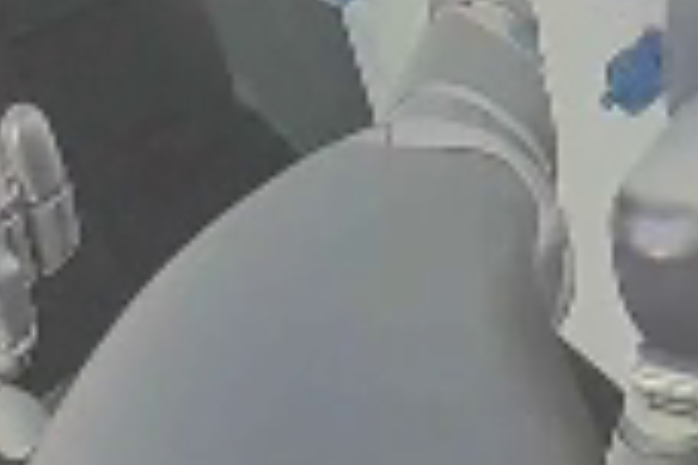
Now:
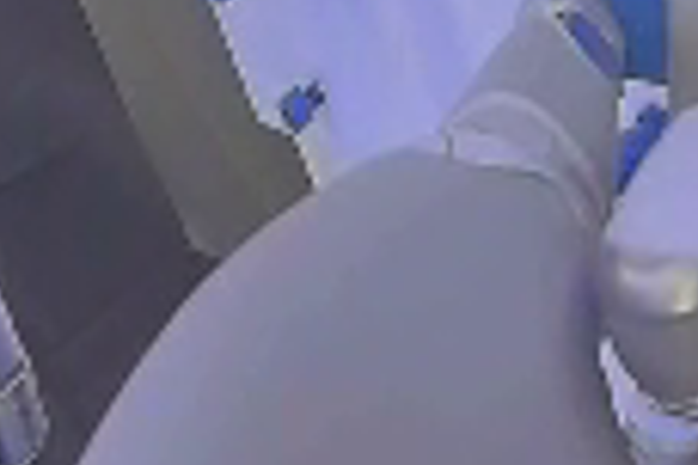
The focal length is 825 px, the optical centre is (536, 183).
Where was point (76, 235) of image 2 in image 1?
[128, 77]
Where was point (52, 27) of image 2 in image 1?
out of view
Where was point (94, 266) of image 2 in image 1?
[144, 108]
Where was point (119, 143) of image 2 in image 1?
out of view
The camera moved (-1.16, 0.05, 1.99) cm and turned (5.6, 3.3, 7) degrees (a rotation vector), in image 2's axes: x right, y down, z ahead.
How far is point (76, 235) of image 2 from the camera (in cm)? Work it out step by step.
Match in image 1: (128, 77)
Lens distortion: too large to triangulate
Depth: about 112.0 cm
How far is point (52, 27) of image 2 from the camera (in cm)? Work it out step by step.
Match in image 1: out of view, so can't triangulate
Depth: about 102.9 cm
